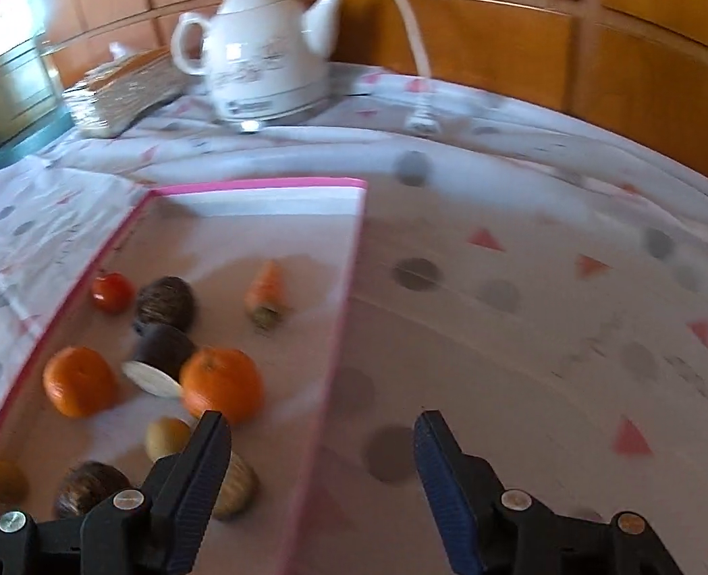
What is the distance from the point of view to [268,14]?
383 mm

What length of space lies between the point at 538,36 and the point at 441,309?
342mm

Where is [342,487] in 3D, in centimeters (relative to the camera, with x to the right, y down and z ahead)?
(-0.4, 9.1, 17.4)

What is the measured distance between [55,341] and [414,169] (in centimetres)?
30.3

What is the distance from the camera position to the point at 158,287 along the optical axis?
23.6 centimetres

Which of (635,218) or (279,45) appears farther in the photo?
(279,45)

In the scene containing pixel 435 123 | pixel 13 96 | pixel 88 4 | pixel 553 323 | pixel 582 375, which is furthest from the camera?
pixel 13 96

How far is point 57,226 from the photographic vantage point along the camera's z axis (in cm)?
37.0

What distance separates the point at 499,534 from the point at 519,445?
0.432 ft

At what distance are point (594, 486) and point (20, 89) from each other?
4804 mm

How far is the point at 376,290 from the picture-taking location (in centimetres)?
25.9

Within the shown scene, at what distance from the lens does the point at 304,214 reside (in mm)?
316

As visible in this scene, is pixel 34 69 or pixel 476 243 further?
pixel 34 69

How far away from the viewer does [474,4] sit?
37.3 centimetres

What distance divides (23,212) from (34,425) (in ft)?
1.21

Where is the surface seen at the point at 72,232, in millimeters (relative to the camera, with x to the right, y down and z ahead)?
(-286, -60, 353)

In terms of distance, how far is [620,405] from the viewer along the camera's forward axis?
19.5cm

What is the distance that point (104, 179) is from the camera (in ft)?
1.36

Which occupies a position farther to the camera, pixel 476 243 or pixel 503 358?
pixel 476 243

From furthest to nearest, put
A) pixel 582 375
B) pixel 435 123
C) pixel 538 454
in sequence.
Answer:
pixel 435 123, pixel 582 375, pixel 538 454

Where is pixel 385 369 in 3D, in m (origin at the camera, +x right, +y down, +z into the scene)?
(0.017, 0.044, 0.220)

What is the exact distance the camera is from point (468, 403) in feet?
0.67

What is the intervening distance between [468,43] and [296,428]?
1.458 ft
